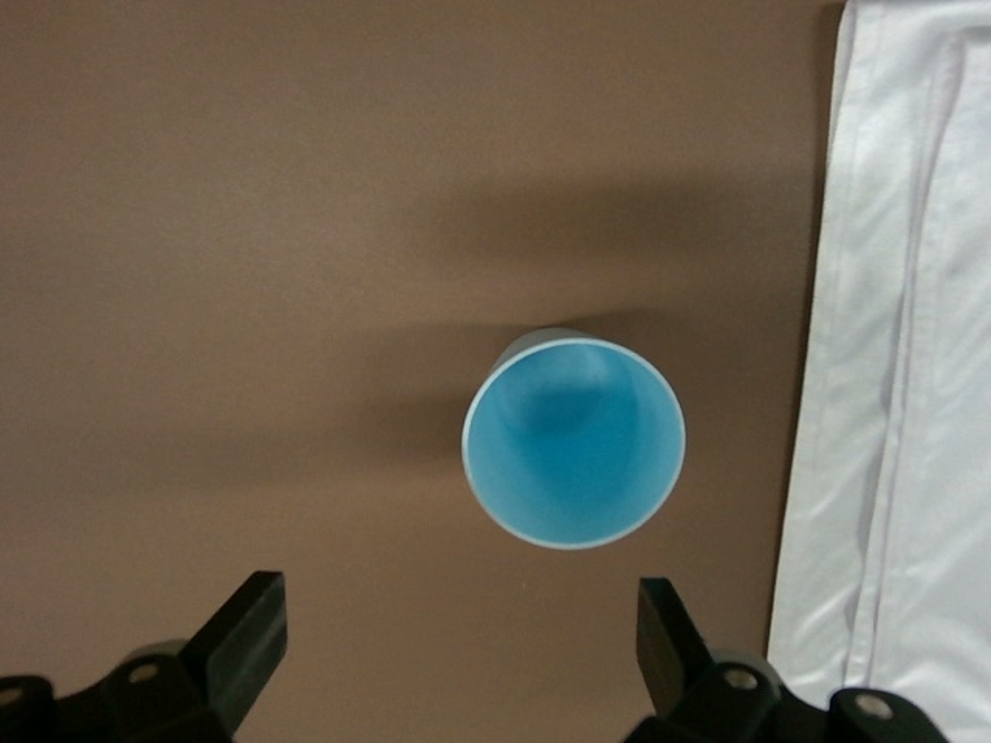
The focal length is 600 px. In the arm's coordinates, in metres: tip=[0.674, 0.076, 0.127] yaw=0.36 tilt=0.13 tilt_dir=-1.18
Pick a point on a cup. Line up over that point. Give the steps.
Cup: pixel (573, 437)
Going straight down, the gripper lands at: (477, 448)
Offset right in the picture ≈ 0.046 m
Offset up in the picture ≈ 0.005 m
Picture right, in the arm's axes = (cos(yaw), sin(yaw)) = (cos(0.36), sin(0.36)) = (0.936, 0.352)
Picture up, in the arm's axes = (-sin(yaw), cos(yaw)) = (-0.352, 0.936)
Move = offset right × picture right + offset up × picture up = 0.046 × (0.936, 0.352) + 0.005 × (-0.352, 0.936) = (0.041, 0.021) m
Goal = tip + move = (0.674, 0.076) + (0.041, 0.021) = (0.715, 0.097) m
Distance to move = √(0.041² + 0.021²) = 0.046 m
Lined up to begin with (within 0.02 m)? 0.046 ≥ 0.02, so no
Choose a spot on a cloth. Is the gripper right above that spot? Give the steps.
Cloth: pixel (883, 592)
Going straight down, the gripper lands at: (477, 448)
Offset right in the picture ≈ 0.209 m
Offset up in the picture ≈ -0.085 m
Picture right, in the arm's axes = (cos(yaw), sin(yaw)) = (cos(0.36), sin(0.36)) = (0.936, 0.352)
Picture up, in the arm's axes = (-sin(yaw), cos(yaw)) = (-0.352, 0.936)
Move = offset right × picture right + offset up × picture up = 0.209 × (0.936, 0.352) + (-0.085) × (-0.352, 0.936) = (0.226, -0.006) m
Goal = tip + move = (0.674, 0.076) + (0.226, -0.006) = (0.900, 0.070) m
Distance to move = √(0.226² + (-0.006)²) = 0.226 m
Lined up (within 0.02 m)? 0.226 ≥ 0.02, so no
